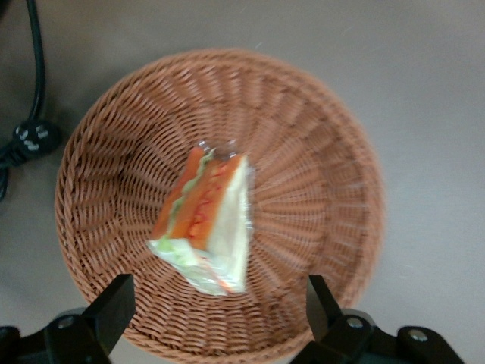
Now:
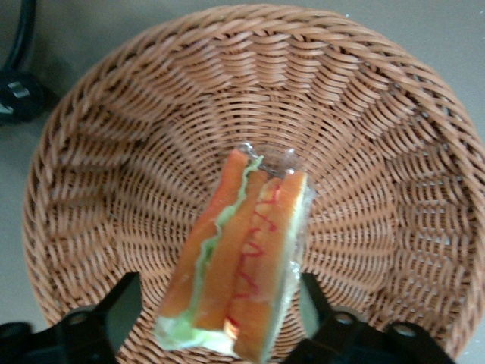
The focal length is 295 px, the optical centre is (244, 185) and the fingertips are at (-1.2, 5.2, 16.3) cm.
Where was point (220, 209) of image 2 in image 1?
[185, 183]
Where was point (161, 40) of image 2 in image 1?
[132, 83]
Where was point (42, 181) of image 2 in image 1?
[66, 188]
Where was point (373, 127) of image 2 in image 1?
[291, 116]
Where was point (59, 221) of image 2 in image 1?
[80, 217]
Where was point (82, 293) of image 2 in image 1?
[103, 270]
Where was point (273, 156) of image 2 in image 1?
[222, 148]
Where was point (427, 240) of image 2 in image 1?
[344, 189]
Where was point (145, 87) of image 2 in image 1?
[127, 115]
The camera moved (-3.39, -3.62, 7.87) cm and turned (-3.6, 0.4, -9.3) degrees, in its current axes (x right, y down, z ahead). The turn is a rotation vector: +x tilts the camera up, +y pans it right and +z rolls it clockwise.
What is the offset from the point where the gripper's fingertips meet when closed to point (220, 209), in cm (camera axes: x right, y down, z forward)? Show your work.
Same point in image 1: (185, 183)
Lens distortion: small
Without the rotation = (185, 183) rotated by (3.6, -0.4, 9.3) degrees = (185, 155)
Parallax in y = 155 - 209 = -54 px
Pixels from centre = 155 - 185 = -30 px
Depth = (focal length × move down - pixels from centre × move ahead) / parallax = (295 × (-3.62) - (-30) × 7.87) / (-54) = (-1067.9 - (-236.1)) / (-54) = -831.8 / (-54) = 15.4 cm
Right of the camera = (x - centre x) × depth / focal length = (220 - 244) × 15.4 / 295 = -1.3 cm
Down from the camera = (y - centre y) × depth / focal length = (209 - 185) × 15.4 / 295 = 1.3 cm
From the fingertips = (right, down, depth) - fingertips = (-1.3, 1.3, 15.4) - (-1.2, 5.2, 16.3) = (-0.1, -3.9, -0.9) cm
Between the fingers? no
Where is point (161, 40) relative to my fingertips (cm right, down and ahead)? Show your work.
Same point in image 1: (132, 83)
Lens distortion: small, but the parallax is too slight for a reliable depth
Depth by eye ≈ 15.4 cm
Right of the camera = (x - centre x) × depth / focal length = (161 - 244) × 15.4 / 295 = -4.3 cm
Down from the camera = (y - centre y) × depth / focal length = (40 - 185) × 15.4 / 295 = -7.6 cm
From the fingertips = (right, down, depth) - fingertips = (-4.3, -7.6, 15.4) - (-1.2, 5.2, 16.3) = (-3.1, -12.8, -0.9) cm
Between the fingers? no
